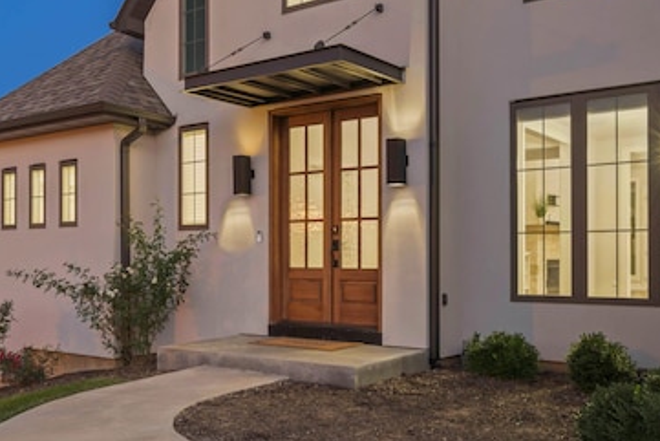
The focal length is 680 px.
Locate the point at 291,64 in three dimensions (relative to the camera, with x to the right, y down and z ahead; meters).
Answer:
(-0.37, -1.57, 7.05)

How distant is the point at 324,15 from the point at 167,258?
12.3 ft

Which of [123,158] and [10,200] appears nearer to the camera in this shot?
[123,158]

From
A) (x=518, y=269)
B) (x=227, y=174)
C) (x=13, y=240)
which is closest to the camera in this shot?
(x=518, y=269)

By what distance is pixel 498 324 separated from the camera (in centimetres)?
714

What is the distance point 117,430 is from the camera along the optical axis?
16.3ft

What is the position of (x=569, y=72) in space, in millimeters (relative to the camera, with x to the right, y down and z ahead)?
(2452, -1515, 6790)

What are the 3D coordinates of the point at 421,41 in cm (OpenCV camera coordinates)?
(98, -190, 725)

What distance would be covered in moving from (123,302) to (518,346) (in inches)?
204

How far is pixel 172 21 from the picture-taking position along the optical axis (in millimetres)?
10078

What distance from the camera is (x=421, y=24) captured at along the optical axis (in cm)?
726

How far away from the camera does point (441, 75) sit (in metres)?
7.28

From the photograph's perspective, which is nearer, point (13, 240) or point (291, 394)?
point (291, 394)

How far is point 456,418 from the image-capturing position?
5.10m

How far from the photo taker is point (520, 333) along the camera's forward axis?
22.7 ft

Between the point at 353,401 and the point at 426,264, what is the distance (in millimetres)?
1955

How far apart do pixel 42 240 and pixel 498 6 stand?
7622 millimetres

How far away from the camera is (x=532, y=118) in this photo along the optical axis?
7.09 meters

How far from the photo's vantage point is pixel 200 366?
7.34 meters

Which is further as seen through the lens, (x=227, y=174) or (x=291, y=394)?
(x=227, y=174)

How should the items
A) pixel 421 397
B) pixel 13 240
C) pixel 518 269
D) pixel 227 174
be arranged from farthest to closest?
pixel 13 240, pixel 227 174, pixel 518 269, pixel 421 397

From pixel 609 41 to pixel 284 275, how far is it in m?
4.59

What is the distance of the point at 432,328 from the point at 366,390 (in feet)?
4.34
